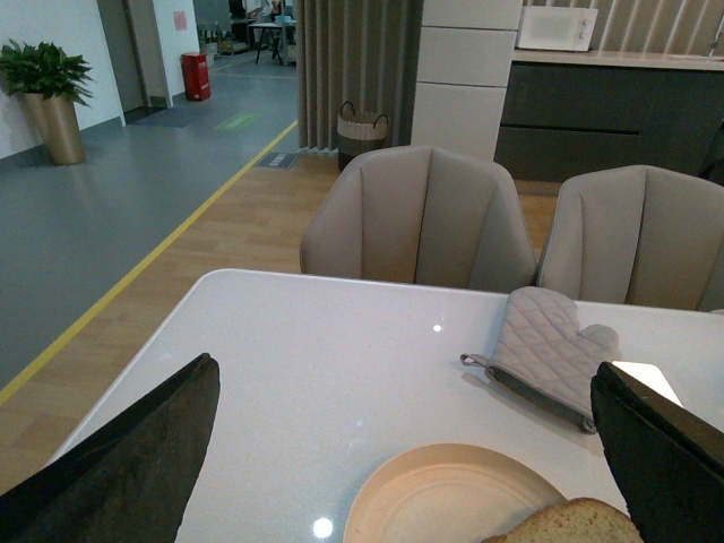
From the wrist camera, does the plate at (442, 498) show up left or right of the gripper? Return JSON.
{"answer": "right"}
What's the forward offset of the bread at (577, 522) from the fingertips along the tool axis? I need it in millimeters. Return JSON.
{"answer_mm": 149}
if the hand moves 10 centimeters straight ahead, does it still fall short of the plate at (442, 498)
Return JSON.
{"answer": true}
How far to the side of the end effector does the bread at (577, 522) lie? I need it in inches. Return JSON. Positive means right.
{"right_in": 6.9}
